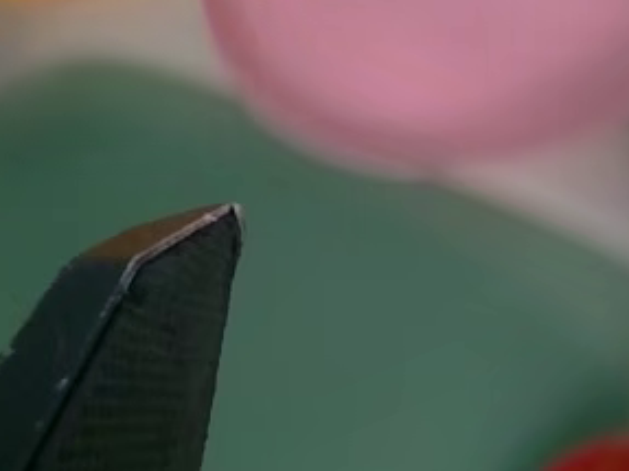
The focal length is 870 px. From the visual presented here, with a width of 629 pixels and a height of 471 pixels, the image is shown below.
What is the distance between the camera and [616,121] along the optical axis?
0.802ft

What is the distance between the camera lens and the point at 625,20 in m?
0.250

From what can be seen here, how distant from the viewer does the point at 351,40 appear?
29.3cm

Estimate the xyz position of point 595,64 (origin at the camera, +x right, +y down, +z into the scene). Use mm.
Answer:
(85, -52, 250)

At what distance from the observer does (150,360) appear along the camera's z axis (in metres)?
0.078

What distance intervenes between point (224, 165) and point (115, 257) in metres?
0.217

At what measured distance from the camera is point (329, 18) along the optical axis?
0.300 m

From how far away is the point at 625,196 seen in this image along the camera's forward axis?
241mm

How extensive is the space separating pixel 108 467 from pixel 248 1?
262 mm

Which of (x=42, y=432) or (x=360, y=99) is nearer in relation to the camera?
(x=42, y=432)

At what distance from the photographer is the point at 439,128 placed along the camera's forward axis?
0.875 ft

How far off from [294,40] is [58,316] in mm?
239

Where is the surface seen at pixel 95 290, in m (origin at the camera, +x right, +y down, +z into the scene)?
(-0.018, 0.004, 0.077)

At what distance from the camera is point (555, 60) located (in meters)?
0.257

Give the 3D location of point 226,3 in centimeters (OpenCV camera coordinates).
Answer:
(-3.1, -8.4, 31.3)

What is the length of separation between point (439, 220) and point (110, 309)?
19.6 centimetres

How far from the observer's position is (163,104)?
1.036ft

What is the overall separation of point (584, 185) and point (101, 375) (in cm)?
20.2

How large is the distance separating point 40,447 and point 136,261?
0.069ft
